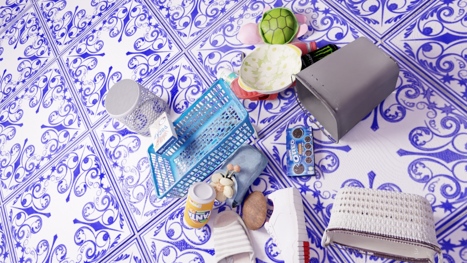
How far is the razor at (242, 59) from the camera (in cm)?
118.0
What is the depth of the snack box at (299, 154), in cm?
99.7
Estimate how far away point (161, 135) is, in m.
1.084
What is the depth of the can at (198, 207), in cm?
98.9
